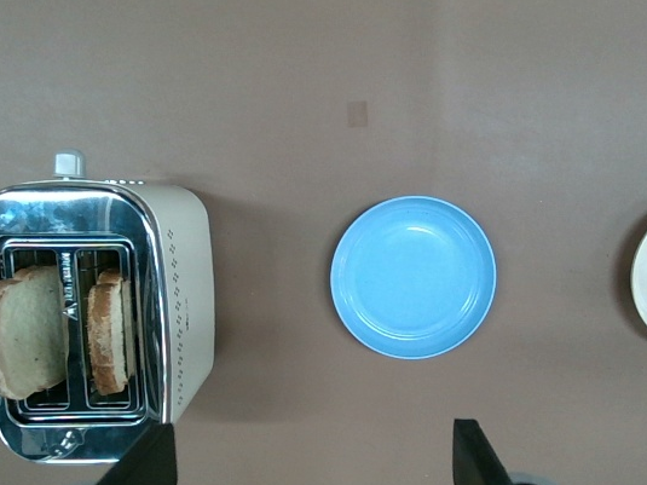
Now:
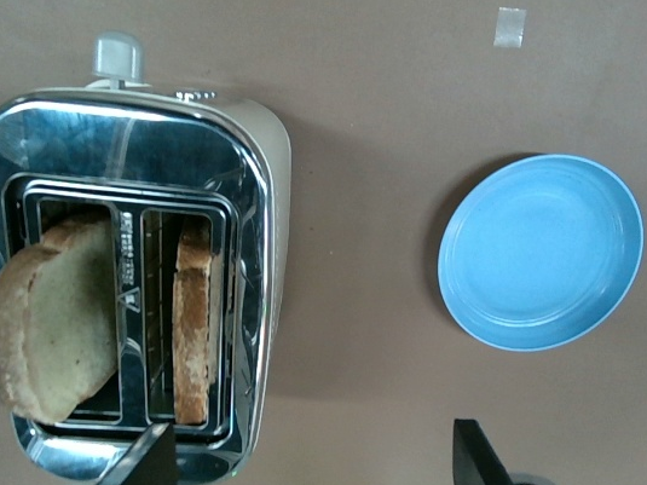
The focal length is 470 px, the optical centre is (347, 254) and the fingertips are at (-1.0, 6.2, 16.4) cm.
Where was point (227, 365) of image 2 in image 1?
[139, 355]
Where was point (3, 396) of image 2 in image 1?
out of view
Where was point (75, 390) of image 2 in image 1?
[34, 379]
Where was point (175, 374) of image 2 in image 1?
[91, 348]
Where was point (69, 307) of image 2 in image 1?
[30, 319]
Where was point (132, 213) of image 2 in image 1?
[69, 253]
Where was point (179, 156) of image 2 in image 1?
[95, 213]
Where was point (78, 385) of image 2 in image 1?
[37, 377]
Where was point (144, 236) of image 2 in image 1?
[79, 268]
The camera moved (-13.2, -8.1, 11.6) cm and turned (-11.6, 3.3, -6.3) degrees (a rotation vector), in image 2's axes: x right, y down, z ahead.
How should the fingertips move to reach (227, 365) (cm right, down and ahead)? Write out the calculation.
In image 1: (139, 355)
Lens distortion: small
Without the rotation = (139, 355) rotated by (11.6, -3.3, 6.3) degrees = (105, 235)
Parallax in y = 235 − 365 = -130 px
Pixels from centre = 235 − 254 = -19 px
Depth = (focal length × move down − pixels from centre × move ahead) / parallax = (470 × (-8.1) − (-19) × 11.6) / (-130) = (-3807 − (-220.4)) / (-130) = -3586.6 / (-130) = 27.6 cm
Right of the camera = (x − centre x) × depth / focal length = (227 − 347) × 27.6 / 470 = -7.0 cm
Down from the camera = (y − centre y) × depth / focal length = (365 − 254) × 27.6 / 470 = 6.5 cm
From the fingertips = (right, down, depth) − fingertips = (-7.0, 6.5, 27.6) − (-1.0, 6.2, 16.4) = (-6.0, 0.3, 11.2) cm
Between the fingers? no
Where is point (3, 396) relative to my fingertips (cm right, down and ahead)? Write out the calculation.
In image 1: out of view, so can't triangulate
Depth by eye ≈ 22.6 cm
Right of the camera ≈ -16.8 cm
Down from the camera ≈ 6.9 cm
From the fingertips = (right, down, depth) − fingertips = (-16.8, 6.9, 22.6) − (-1.0, 6.2, 16.4) = (-15.8, 0.7, 6.2) cm
Between the fingers? no
